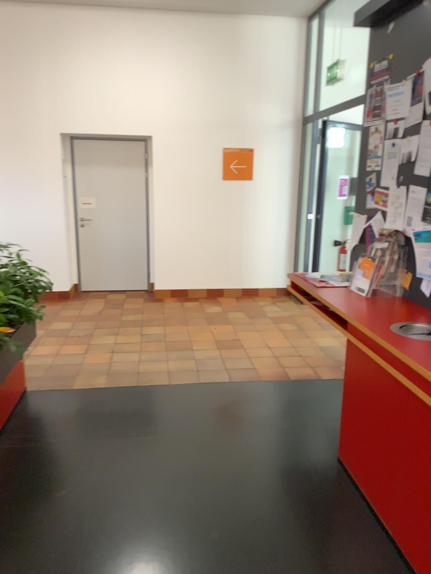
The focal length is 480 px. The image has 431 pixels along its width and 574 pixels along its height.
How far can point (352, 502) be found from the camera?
7.86 feet

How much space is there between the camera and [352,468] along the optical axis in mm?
2547

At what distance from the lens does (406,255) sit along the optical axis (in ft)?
9.50

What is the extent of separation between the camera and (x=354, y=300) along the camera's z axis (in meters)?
2.85

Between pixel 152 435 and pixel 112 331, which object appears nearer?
pixel 152 435

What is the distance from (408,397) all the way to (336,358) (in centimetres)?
243

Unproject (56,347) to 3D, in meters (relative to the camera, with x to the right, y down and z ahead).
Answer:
(-1.46, 0.62, 4.39)

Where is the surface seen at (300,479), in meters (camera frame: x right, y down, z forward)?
(0.46, 1.07, 2.57)

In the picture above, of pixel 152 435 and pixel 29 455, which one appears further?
pixel 152 435

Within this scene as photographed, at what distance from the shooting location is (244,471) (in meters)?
2.63

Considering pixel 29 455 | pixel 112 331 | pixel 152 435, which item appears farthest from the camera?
pixel 112 331

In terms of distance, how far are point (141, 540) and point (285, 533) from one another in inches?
25.8

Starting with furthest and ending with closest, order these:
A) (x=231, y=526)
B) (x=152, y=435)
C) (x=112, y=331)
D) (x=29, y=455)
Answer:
(x=112, y=331)
(x=152, y=435)
(x=29, y=455)
(x=231, y=526)

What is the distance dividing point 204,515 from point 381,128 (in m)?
2.56

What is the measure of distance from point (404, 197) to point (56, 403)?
107 inches

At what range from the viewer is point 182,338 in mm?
4762

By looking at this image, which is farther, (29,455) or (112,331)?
(112,331)

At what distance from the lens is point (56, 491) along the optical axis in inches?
96.0

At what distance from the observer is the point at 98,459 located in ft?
8.90

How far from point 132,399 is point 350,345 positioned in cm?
167

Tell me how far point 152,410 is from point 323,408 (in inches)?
47.1

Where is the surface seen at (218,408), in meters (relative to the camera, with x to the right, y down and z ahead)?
(0.02, 0.90, 3.35)

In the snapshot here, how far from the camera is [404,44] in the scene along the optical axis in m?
2.86
